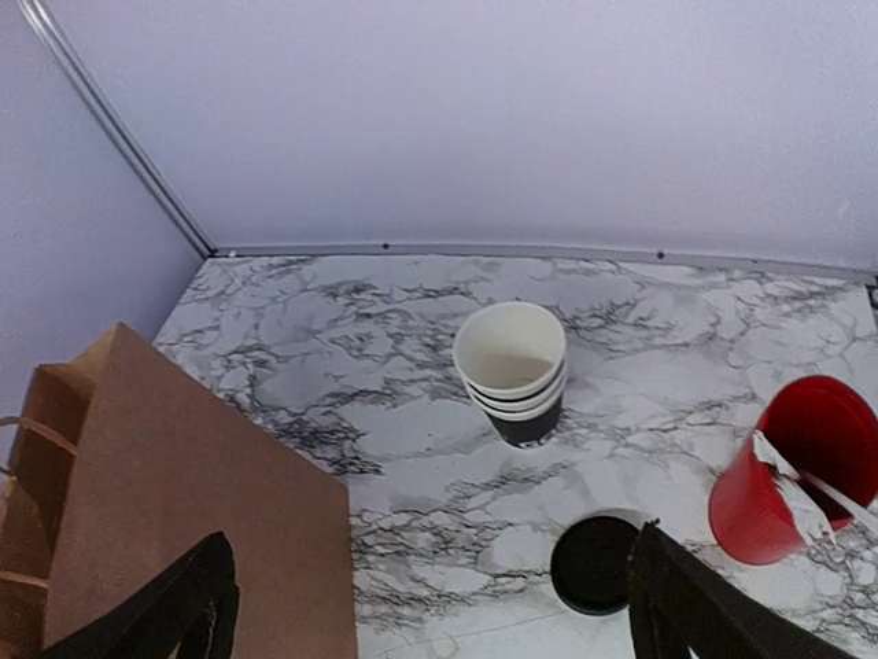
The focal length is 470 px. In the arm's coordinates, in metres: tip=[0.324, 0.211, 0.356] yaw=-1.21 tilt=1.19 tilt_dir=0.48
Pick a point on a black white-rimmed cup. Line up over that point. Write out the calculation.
Black white-rimmed cup: pixel (511, 346)
Where the gripper would land: (550, 633)
Error right in the picture: about 0.005 m, after correcting for the viewing angle (in raw pixels, the point is left of the landing spot)
Error up in the picture: about 0.223 m
Picture right, in the arm's axes = (cos(yaw), sin(yaw)) = (cos(-1.21), sin(-1.21)) = (0.353, -0.936)
Picture up, in the arm's axes = (-sin(yaw), cos(yaw)) = (0.936, 0.353)
Move = error right * picture right + error up * picture up = 0.005 * (0.353, -0.936) + 0.223 * (0.936, 0.353) = (0.210, 0.074) m
New position = tip + move = (0.324, 0.211) + (0.210, 0.074) = (0.534, 0.285) m
Length of the move = sqrt(0.210^2 + 0.074^2) = 0.223 m
Lined up already (within 0.02 m)? 0.223 >= 0.02, so no
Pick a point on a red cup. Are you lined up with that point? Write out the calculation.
Red cup: pixel (821, 426)
Where the gripper would land: (550, 633)
Error right in the picture: about 0.243 m
Error up in the picture: about 0.094 m
Picture right, in the arm's axes = (cos(yaw), sin(yaw)) = (cos(-1.21), sin(-1.21)) = (0.353, -0.936)
Picture up, in the arm's axes = (-sin(yaw), cos(yaw)) = (0.936, 0.353)
Move = error right * picture right + error up * picture up = 0.243 * (0.353, -0.936) + 0.094 * (0.936, 0.353) = (0.174, -0.194) m
New position = tip + move = (0.324, 0.211) + (0.174, -0.194) = (0.498, 0.017) m
Length of the move = sqrt(0.174^2 + (-0.194)^2) = 0.261 m
Lined up (within 0.02 m)? 0.261 >= 0.02, so no
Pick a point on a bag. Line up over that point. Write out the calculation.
Bag: pixel (169, 470)
Where the gripper would land: (550, 633)
Error right in the picture: about -0.199 m
Error up in the picture: about 0.079 m
Picture right, in the arm's axes = (cos(yaw), sin(yaw)) = (cos(-1.21), sin(-1.21)) = (0.353, -0.936)
Picture up, in the arm's axes = (-sin(yaw), cos(yaw)) = (0.936, 0.353)
Move = error right * picture right + error up * picture up = -0.199 * (0.353, -0.936) + 0.079 * (0.936, 0.353) = (0.004, 0.214) m
New position = tip + move = (0.324, 0.211) + (0.004, 0.214) = (0.328, 0.425) m
Length of the move = sqrt(0.004^2 + 0.214^2) = 0.214 m
Lined up already (within 0.02 m)? 0.214 >= 0.02, so no
